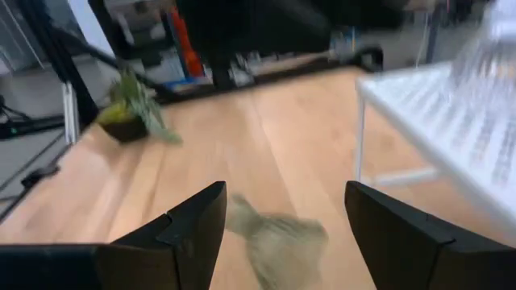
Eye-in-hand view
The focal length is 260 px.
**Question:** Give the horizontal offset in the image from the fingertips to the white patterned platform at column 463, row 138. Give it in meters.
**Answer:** Right: 0.119 m.

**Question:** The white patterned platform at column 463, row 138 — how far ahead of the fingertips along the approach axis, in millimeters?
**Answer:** 60 mm.

